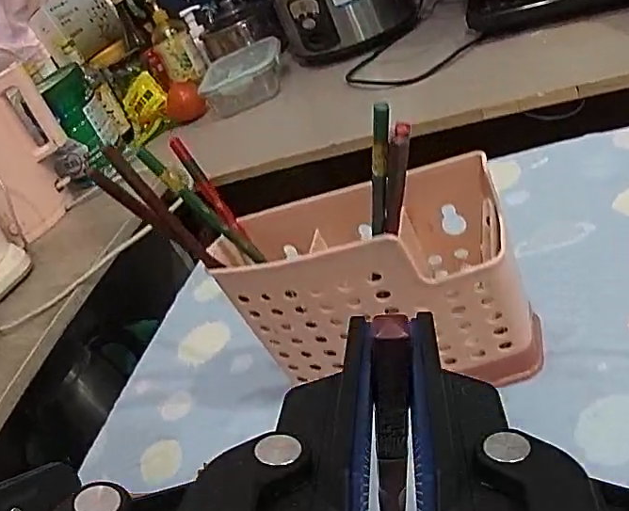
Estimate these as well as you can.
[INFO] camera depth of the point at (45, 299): 66.0 centimeters.
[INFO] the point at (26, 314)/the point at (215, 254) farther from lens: The point at (26, 314).
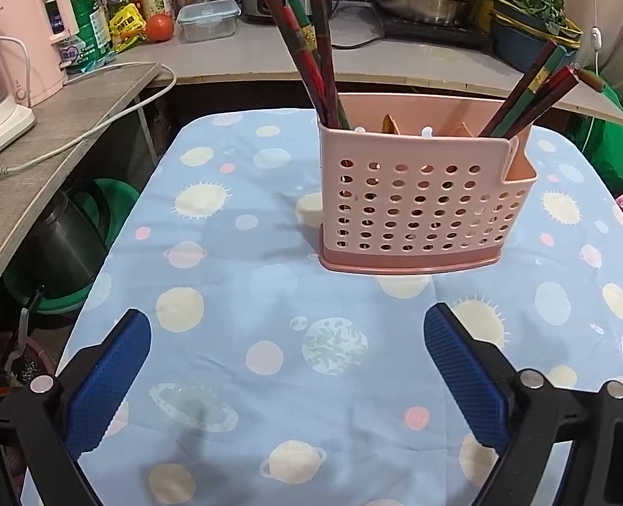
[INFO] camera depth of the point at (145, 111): 63.7 centimeters.
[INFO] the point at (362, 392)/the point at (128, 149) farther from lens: The point at (128, 149).
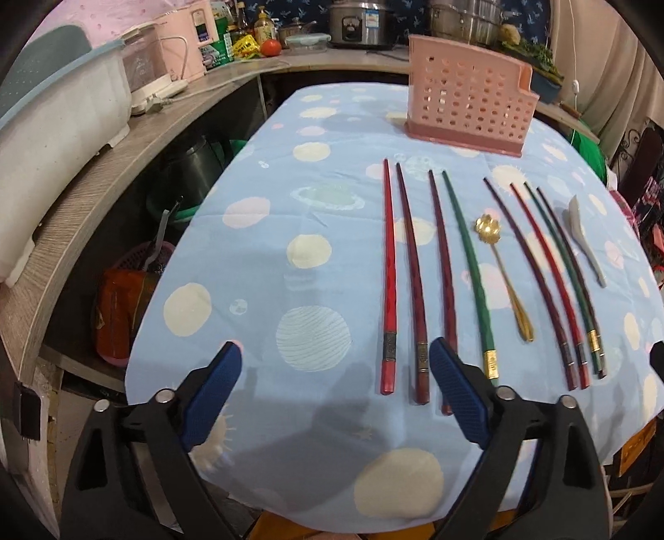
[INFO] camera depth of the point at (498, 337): 14.9 centimeters.
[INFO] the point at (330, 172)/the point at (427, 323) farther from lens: The point at (330, 172).
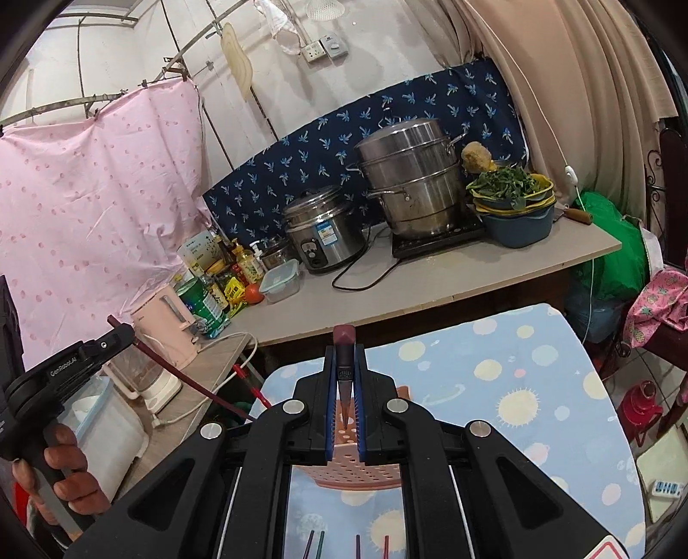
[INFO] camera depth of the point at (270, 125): 102.8 centimeters.
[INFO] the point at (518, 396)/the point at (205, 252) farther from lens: The point at (205, 252).
